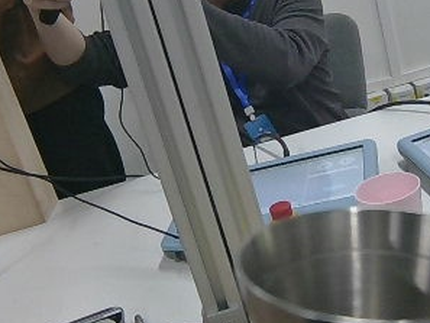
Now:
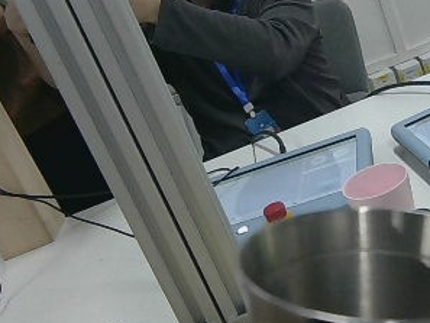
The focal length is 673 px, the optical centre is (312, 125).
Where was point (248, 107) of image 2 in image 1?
[248, 111]
